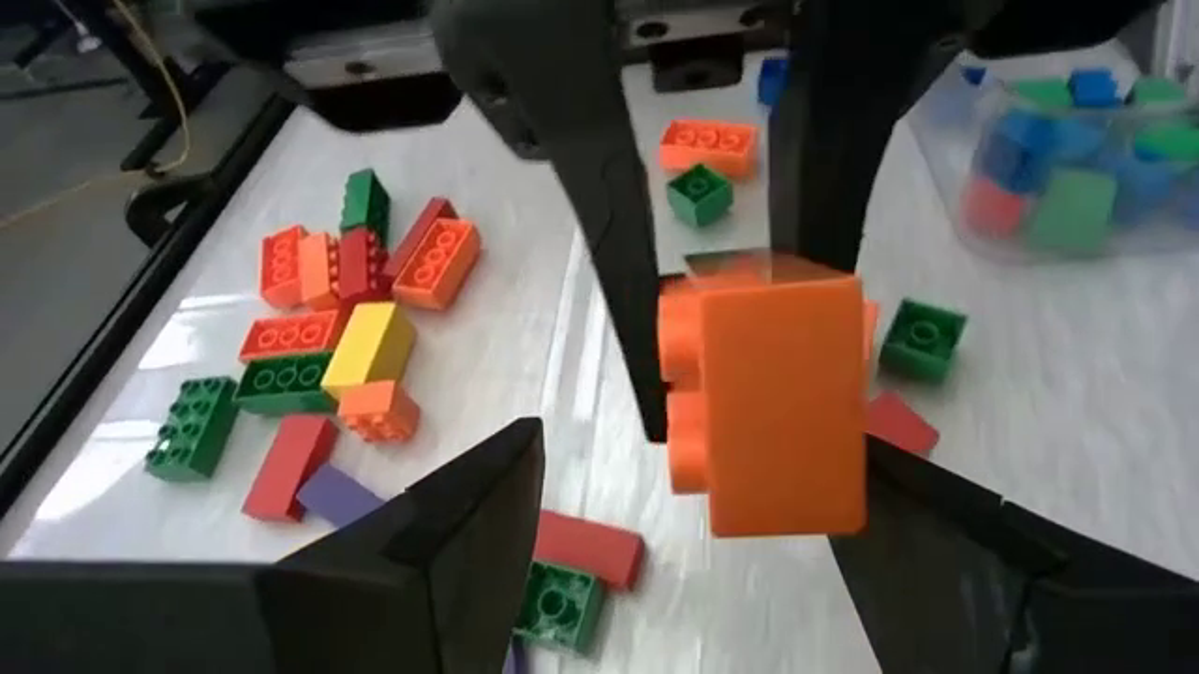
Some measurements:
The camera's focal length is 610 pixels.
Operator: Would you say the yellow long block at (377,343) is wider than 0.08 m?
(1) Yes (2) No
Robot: 2
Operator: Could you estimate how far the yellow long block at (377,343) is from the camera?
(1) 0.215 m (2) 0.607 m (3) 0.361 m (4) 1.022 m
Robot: 3
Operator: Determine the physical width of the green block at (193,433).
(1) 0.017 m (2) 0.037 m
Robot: 2
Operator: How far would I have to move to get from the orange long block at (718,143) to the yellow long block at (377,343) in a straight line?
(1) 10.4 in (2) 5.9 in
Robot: 1
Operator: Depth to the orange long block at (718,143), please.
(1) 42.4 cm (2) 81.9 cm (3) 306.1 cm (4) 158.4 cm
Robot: 1
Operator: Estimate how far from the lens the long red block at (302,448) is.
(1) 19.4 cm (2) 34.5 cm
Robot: 2
